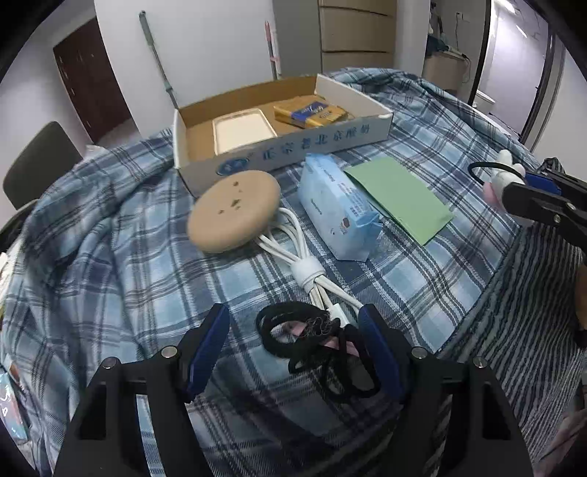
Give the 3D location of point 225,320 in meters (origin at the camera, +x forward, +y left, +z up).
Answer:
(0.104, 0.033, -0.036)

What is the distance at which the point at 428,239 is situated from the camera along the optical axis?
0.509 ft

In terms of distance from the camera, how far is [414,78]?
286mm

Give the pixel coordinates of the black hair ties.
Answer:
[316,341]

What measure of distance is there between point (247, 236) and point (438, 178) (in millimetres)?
208

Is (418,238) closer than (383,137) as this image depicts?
Yes

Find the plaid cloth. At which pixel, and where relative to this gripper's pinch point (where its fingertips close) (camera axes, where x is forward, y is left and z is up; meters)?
[110, 264], offset (0.026, 0.168, 0.019)

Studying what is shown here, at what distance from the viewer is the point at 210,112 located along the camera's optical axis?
28.1cm

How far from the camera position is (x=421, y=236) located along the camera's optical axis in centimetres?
15.6

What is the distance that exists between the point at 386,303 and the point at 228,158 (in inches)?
6.66

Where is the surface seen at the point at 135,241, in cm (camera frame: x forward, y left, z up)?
(17.7, 15.1, 0.6)

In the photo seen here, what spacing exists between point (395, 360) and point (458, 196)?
7.94 inches

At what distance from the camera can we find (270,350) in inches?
4.84

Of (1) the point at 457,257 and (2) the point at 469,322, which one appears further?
(1) the point at 457,257

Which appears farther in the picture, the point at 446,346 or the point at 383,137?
the point at 383,137

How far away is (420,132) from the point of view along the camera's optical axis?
0.793ft

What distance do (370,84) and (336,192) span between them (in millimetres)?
361

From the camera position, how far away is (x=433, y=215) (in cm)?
16.9

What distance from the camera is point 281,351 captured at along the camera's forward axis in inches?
4.66

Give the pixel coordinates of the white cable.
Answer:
(305,272)
